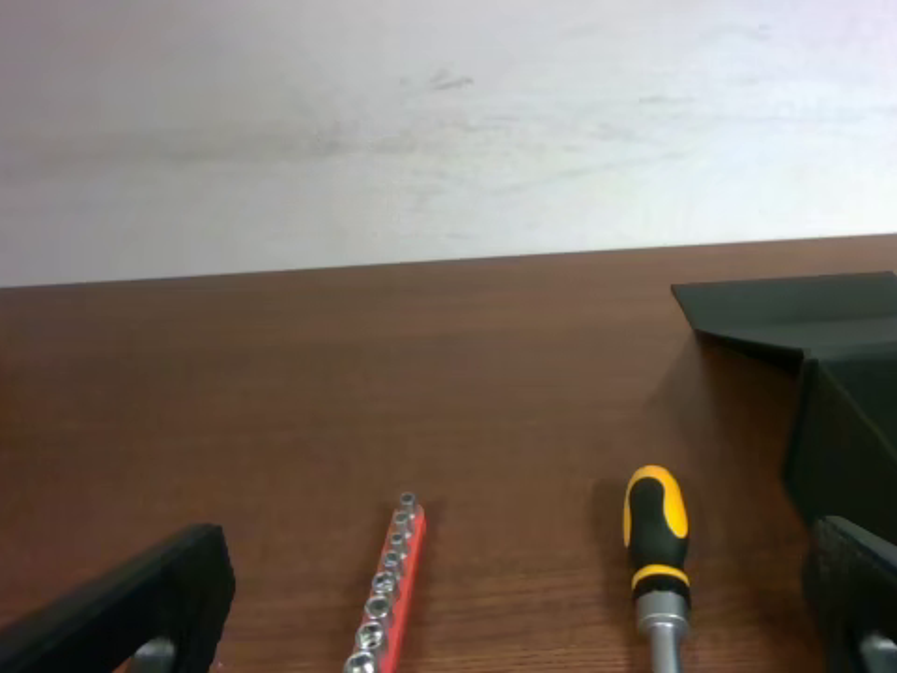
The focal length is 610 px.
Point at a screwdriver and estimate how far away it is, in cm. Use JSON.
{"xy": [654, 505], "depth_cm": 28.8}
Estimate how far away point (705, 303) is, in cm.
51.5
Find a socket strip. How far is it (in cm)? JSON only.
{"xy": [393, 623], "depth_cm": 25.3}
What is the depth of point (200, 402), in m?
0.423
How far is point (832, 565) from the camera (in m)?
0.088
